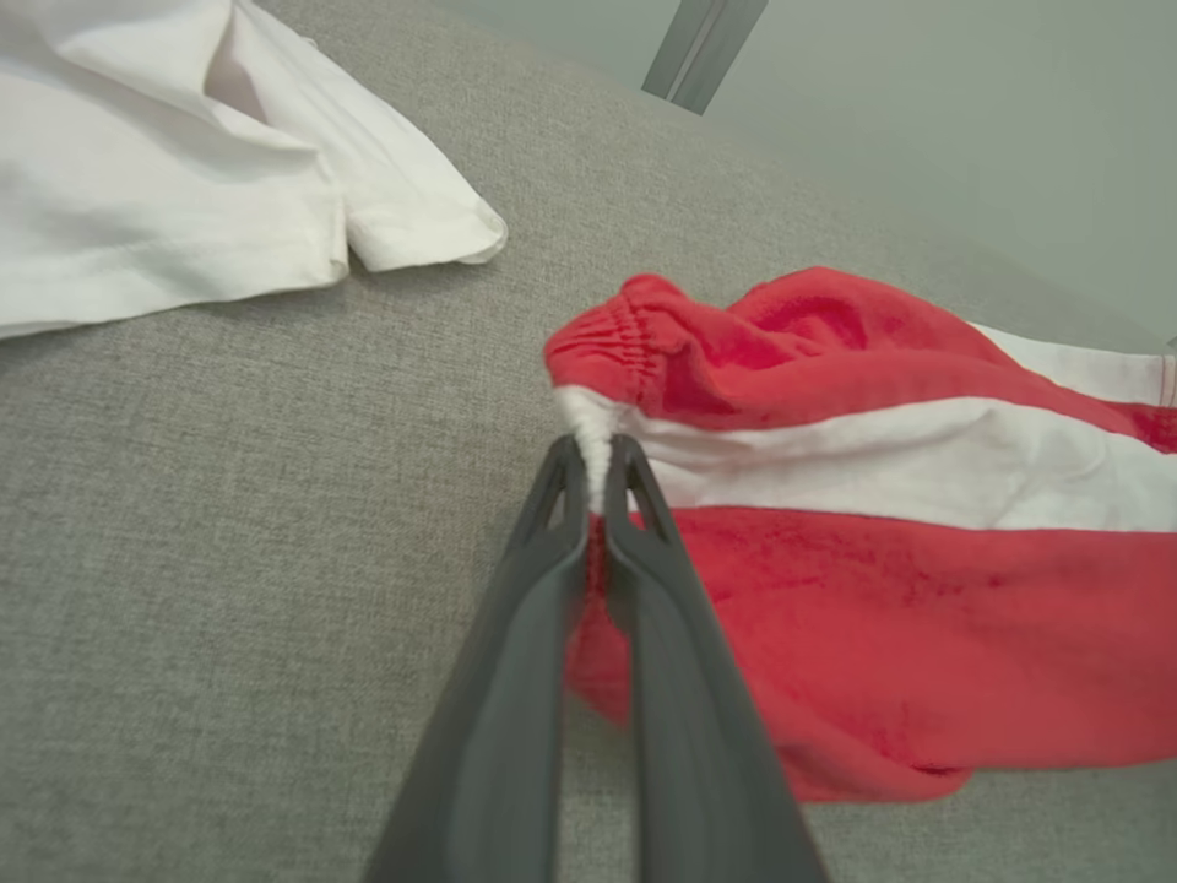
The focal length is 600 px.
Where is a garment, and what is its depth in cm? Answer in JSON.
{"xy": [934, 480], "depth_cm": 16.1}
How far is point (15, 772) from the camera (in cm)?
10.0
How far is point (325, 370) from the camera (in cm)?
15.9
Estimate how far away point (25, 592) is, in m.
0.112
